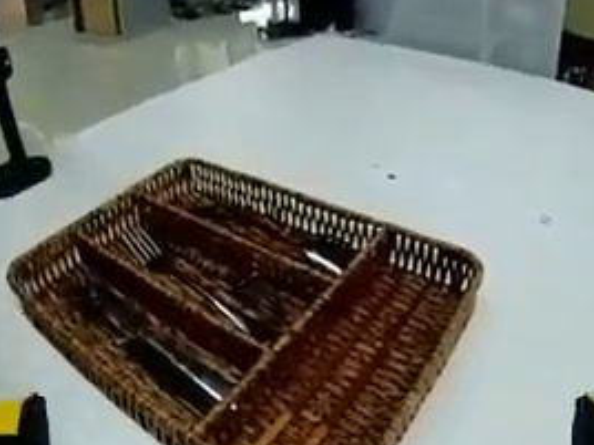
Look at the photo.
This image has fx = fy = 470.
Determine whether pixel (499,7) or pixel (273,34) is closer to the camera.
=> Pixel (499,7).
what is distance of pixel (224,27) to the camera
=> 4.73 meters.
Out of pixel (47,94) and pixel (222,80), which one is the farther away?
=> Pixel (47,94).
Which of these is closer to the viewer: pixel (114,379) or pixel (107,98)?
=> Pixel (114,379).
